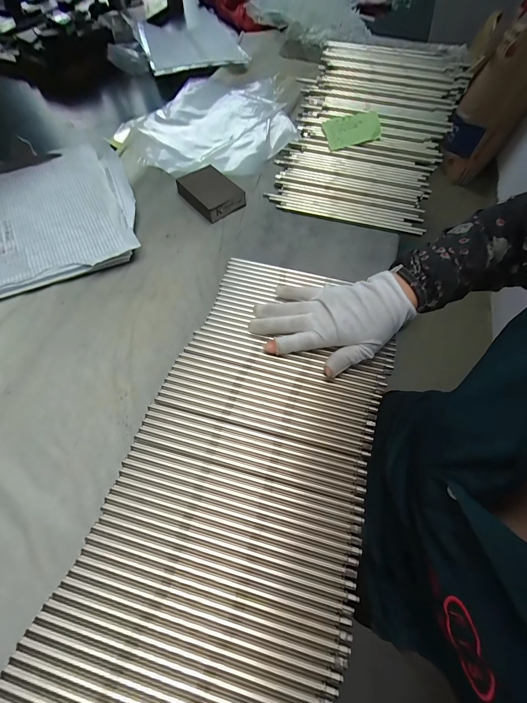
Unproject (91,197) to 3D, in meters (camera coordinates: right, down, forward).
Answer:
(-0.268, -0.240, 0.443)

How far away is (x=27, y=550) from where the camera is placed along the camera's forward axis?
0.24 meters

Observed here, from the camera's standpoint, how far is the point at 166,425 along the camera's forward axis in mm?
291

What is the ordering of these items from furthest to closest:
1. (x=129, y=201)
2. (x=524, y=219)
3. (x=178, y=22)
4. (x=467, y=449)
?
(x=178, y=22)
(x=129, y=201)
(x=524, y=219)
(x=467, y=449)

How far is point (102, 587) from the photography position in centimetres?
22.9

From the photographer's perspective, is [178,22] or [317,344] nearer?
[317,344]

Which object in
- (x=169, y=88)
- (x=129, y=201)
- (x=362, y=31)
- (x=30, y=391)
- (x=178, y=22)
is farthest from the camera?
(x=178, y=22)

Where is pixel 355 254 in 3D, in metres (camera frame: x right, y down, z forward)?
(0.135, -0.142, 0.414)

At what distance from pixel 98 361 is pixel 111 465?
0.398ft

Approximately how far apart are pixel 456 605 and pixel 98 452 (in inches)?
12.48

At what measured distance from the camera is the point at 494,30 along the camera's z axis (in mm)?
1677

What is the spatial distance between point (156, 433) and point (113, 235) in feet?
0.94

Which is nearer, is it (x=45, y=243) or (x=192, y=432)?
(x=192, y=432)

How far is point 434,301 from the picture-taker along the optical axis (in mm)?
293

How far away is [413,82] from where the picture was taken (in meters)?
0.54

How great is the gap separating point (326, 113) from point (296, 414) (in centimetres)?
56.0

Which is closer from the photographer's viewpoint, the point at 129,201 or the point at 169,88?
the point at 129,201

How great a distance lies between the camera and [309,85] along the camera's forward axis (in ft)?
1.82

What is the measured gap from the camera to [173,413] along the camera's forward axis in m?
0.30

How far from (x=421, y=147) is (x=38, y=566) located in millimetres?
767

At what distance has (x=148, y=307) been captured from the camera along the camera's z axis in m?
0.36

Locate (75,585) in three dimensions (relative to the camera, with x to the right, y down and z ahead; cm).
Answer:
(-15.2, 18.9, 23.0)

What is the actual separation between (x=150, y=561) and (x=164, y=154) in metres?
0.62
